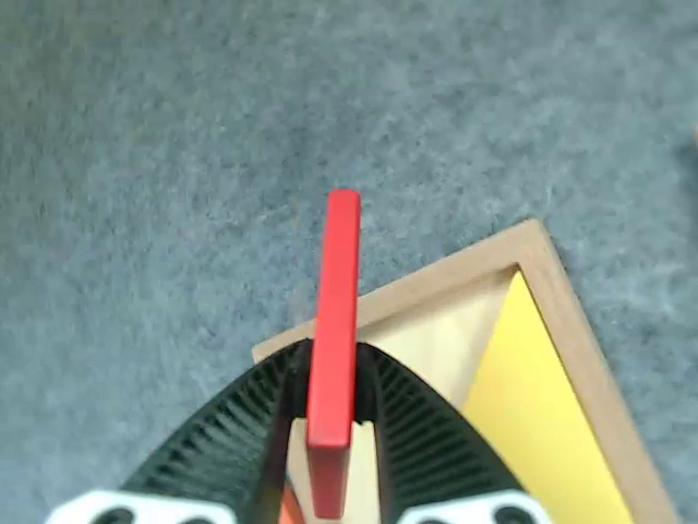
Q: Looking at this photo, would you say the spot at pixel <131, 290> is nearer to the camera than the spot at pixel <554, 235>? Reply YES or NO.
A: NO
Q: Looking at this photo, would you say the spot at pixel <325, 102> is nearer to the camera than the spot at pixel <55, 76>? Reply YES or NO.
A: YES
Q: Looking at this photo, would you say the spot at pixel <361, 450> is nearer to the camera than the spot at pixel <156, 38>? Reply YES or NO.
A: YES
